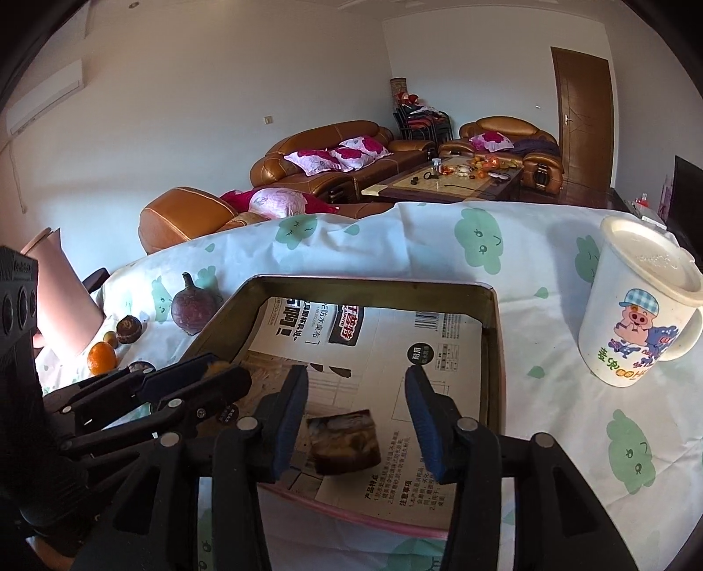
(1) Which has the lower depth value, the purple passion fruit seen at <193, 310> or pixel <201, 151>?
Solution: the purple passion fruit seen at <193, 310>
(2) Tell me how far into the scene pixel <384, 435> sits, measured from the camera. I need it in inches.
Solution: ~5.8 inches
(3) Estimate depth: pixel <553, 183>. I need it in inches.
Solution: ~85.3 inches
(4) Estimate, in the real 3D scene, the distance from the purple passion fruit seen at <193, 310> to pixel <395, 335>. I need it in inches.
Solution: ~7.7 inches
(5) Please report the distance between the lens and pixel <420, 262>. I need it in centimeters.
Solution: ~22.0 centimeters
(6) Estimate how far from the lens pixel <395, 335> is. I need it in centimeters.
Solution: ~20.4 centimeters
